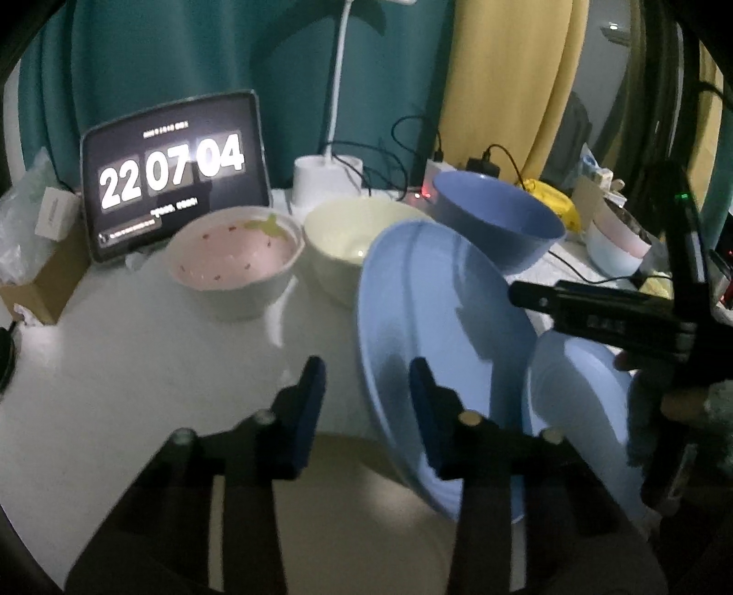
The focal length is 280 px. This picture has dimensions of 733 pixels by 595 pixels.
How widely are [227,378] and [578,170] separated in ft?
2.213

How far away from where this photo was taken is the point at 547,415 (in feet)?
0.555

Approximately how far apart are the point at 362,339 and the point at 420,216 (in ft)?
0.621

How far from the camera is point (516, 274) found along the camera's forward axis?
0.317 metres

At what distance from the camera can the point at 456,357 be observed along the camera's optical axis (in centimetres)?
17.2

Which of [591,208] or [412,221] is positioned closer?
[412,221]

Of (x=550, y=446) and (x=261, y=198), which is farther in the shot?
(x=261, y=198)

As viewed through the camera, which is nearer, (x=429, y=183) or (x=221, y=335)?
(x=221, y=335)

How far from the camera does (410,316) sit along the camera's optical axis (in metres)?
0.161

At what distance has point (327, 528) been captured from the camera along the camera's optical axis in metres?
0.116

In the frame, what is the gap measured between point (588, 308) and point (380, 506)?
0.156 m

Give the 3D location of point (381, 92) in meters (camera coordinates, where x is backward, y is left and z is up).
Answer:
(-0.323, -0.024, 0.289)

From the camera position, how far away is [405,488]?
0.449 ft

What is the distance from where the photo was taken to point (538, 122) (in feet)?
1.132

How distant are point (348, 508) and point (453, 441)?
0.102m

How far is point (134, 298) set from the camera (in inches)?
8.56

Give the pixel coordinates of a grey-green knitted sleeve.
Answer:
(715, 412)

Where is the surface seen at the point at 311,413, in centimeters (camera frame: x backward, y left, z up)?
(-9.2, 1.9, -4.2)
